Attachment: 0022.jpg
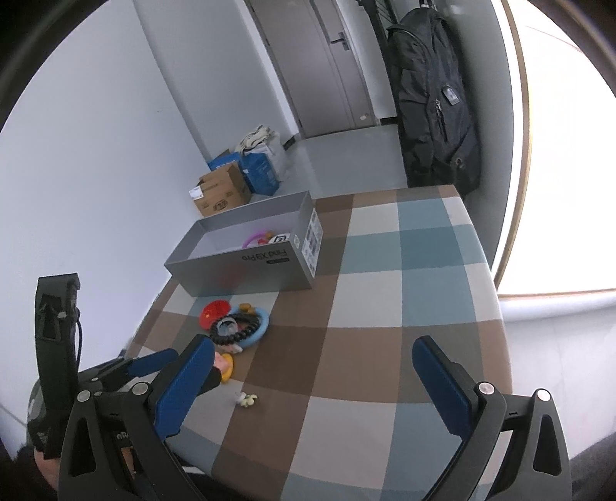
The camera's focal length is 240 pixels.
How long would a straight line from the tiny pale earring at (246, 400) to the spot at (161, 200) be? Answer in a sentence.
I get 117.4 centimetres.

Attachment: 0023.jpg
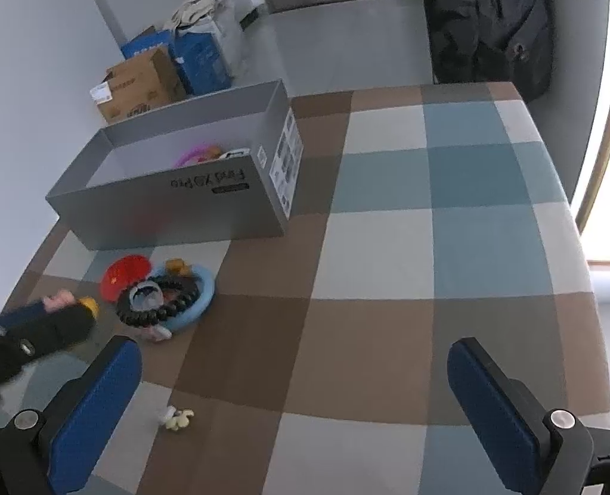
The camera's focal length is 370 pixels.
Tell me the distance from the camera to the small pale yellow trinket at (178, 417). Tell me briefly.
Roughly 15.5 centimetres.

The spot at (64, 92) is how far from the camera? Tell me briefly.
Close to 93.6 centimetres.

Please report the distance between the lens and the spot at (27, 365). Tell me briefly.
Maybe 10.8 centimetres.

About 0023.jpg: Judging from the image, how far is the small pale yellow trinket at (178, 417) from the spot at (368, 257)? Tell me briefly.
Just about 12.9 centimetres.

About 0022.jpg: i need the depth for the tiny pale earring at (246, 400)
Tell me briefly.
16.2 centimetres from the camera.

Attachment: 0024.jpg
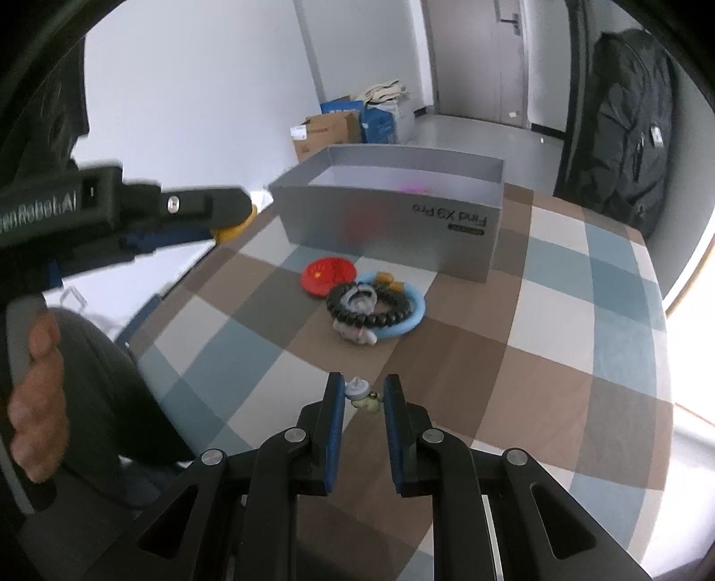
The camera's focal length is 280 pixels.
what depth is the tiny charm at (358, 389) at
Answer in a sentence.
The camera is 11.2 centimetres from the tiny charm at (358, 389).

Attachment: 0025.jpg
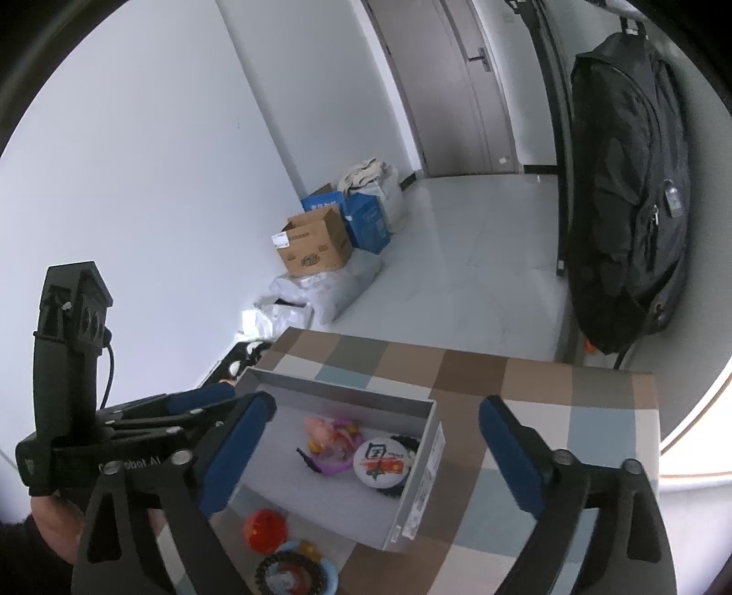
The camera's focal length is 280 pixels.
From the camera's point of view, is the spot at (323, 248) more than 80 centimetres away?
yes

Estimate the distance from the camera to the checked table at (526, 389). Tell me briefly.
About 20.7 centimetres from the camera.

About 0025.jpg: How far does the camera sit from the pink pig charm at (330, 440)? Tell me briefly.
Looks like 21.0 centimetres.

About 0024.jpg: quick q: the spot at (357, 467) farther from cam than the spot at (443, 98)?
no

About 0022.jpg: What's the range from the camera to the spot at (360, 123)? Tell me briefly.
Maybe 207.2 centimetres.

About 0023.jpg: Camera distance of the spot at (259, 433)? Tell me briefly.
14.9 centimetres.

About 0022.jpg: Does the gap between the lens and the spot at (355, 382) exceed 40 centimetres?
no

